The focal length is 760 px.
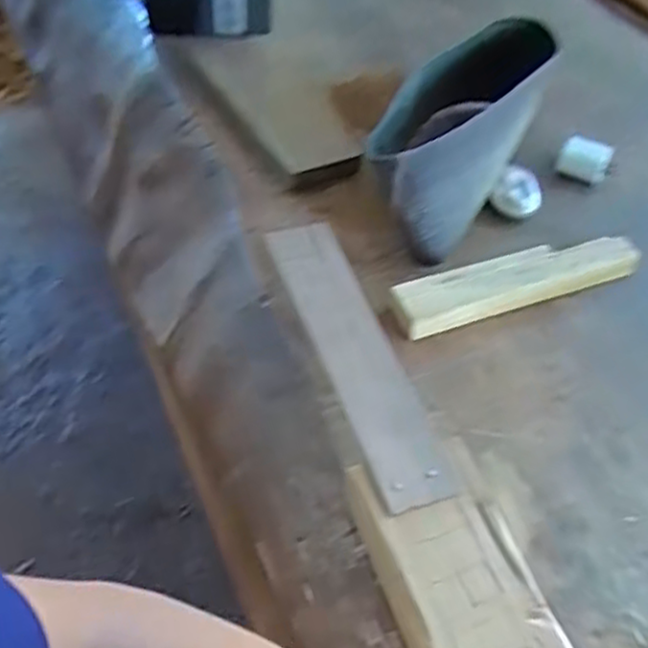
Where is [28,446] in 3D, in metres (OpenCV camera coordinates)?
(-0.494, 0.204, 1.286)

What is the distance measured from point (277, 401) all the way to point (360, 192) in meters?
0.23

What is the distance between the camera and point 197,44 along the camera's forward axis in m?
0.78

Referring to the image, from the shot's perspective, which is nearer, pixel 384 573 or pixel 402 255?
pixel 384 573

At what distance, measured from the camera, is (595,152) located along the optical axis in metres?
0.69

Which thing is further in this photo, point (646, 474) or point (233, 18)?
point (233, 18)

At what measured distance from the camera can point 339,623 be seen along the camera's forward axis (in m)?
0.43

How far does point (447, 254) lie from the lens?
60.0cm

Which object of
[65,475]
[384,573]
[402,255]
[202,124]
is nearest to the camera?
[384,573]

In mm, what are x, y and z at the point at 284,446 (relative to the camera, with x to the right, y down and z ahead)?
(-27, 82, 511)

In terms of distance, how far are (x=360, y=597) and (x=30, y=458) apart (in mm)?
1000

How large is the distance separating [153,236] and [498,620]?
1.639 feet

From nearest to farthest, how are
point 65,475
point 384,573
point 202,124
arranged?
point 384,573, point 202,124, point 65,475

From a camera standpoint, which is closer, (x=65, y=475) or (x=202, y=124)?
(x=202, y=124)

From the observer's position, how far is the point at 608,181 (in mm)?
680

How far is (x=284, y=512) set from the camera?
48.9 cm

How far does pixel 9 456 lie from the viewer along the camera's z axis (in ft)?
4.22

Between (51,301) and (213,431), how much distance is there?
1123 mm

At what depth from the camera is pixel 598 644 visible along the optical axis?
40.8 centimetres

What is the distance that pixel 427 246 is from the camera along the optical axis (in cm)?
58.5

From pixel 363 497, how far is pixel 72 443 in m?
0.98

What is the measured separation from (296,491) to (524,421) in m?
0.16

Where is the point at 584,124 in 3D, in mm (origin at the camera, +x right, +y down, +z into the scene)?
(261, -200, 743)
